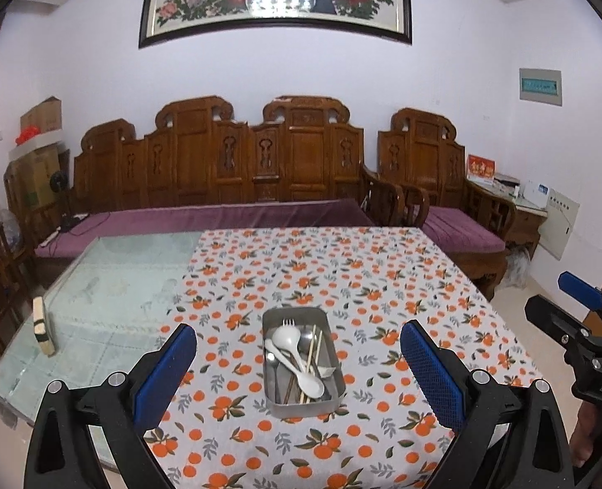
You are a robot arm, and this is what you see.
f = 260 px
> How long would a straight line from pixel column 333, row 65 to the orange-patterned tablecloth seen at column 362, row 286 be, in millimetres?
My estimate is 1380 millimetres.
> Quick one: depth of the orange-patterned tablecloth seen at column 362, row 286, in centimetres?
63.8 centimetres from the camera.
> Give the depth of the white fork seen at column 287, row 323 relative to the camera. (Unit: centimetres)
49.0 centimetres from the camera.
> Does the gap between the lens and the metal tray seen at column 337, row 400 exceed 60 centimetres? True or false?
false
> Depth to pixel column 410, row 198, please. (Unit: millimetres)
Close to 1155 millimetres.
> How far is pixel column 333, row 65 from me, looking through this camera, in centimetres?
Roughly 128.7 centimetres.
